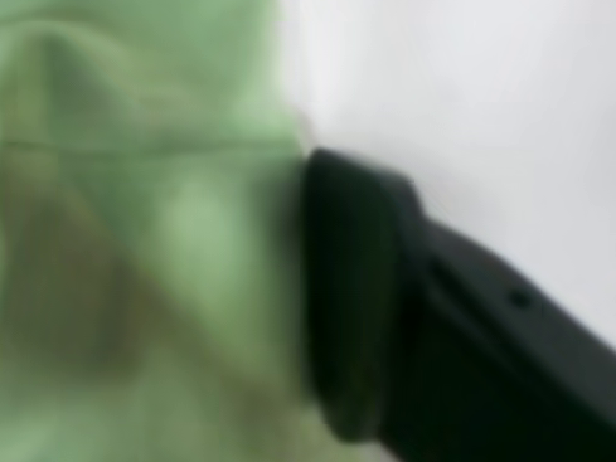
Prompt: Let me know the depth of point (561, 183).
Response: roughly 13.4 cm

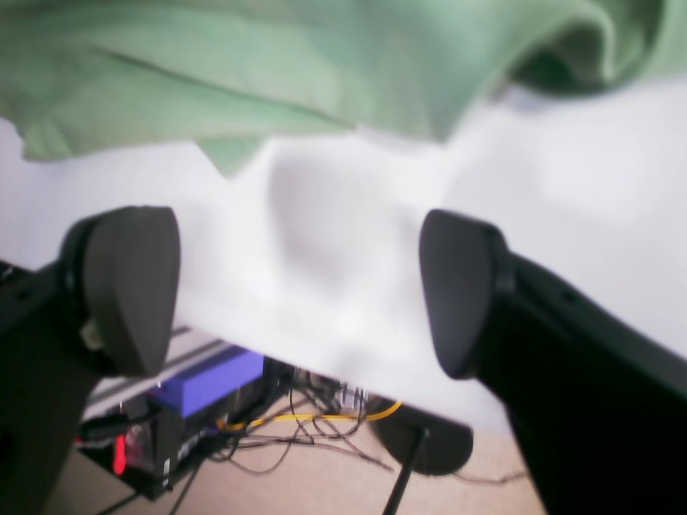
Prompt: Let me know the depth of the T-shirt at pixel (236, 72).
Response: roughly 17.6 cm

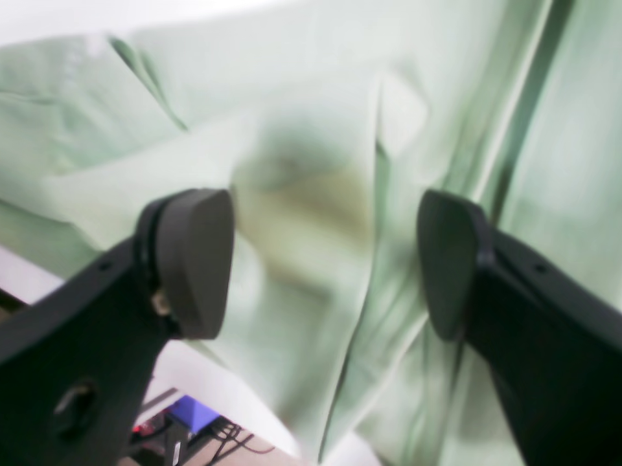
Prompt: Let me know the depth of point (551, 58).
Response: roughly 11.4 cm

